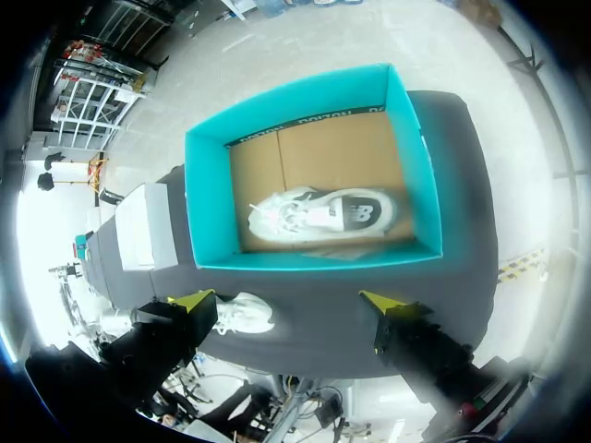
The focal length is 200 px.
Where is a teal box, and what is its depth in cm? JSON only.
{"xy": [374, 85], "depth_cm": 24.6}
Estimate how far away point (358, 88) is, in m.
0.258
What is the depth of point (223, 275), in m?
0.512
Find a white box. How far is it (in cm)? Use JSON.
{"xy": [152, 221], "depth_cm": 52.9}
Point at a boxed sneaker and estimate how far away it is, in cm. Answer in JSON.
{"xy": [339, 129], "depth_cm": 36.9}
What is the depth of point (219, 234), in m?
0.410
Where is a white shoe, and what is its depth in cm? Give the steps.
Pixel: (302, 214)
Opposite edges: (321, 193), (325, 240)
Size in the image = sqrt((325 - 321)^2 + (240 - 193)^2) = 47 px
Actual size: about 7.8 cm
Distance = focal length * actual size / size in the image = 200 * 7.8 / 47 = 33.2 cm
